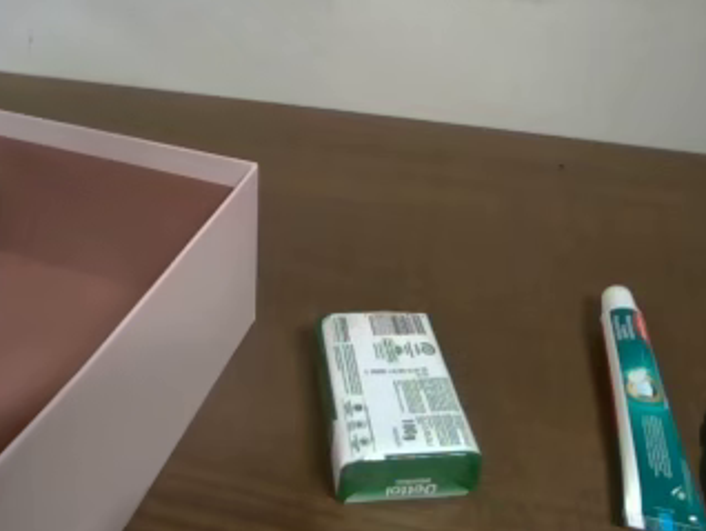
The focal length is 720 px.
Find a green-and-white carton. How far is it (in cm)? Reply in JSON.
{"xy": [402, 438], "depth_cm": 28.1}
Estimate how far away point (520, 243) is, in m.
0.464
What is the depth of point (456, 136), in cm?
60.4
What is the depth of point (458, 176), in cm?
54.2
